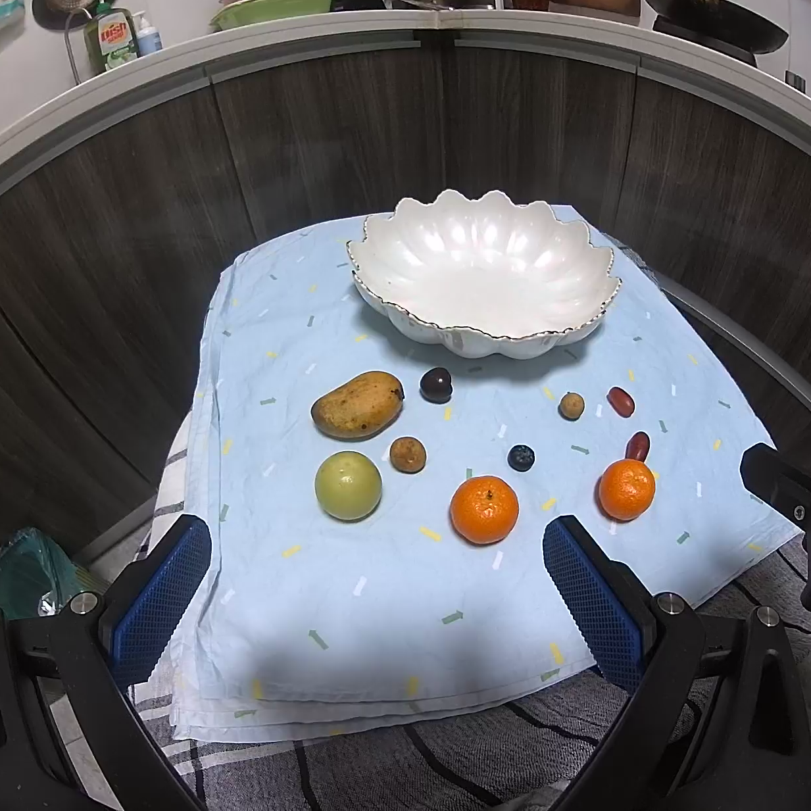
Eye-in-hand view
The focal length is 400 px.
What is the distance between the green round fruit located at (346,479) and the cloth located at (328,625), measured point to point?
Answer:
10.0 centimetres
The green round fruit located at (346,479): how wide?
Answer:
4.5 centimetres
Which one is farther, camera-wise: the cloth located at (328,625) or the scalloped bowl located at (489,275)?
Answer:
the scalloped bowl
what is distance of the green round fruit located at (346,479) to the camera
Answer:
26.4 centimetres
